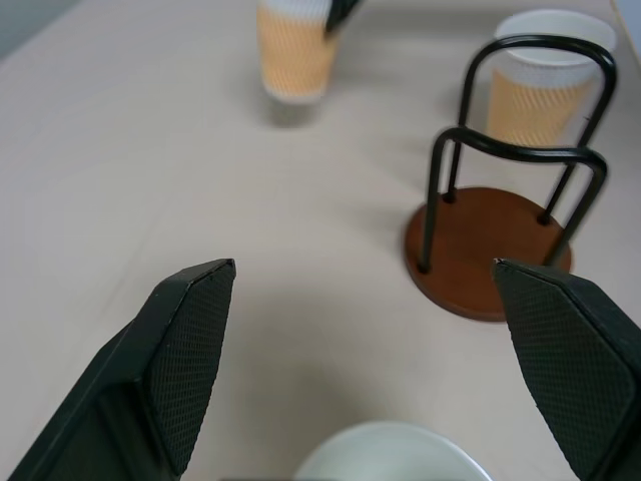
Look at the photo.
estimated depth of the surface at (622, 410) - 6.0 cm
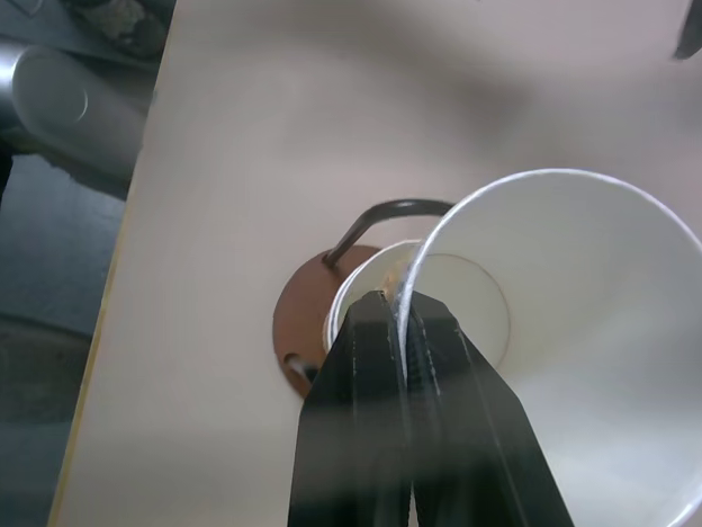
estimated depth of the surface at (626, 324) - 11.2 cm
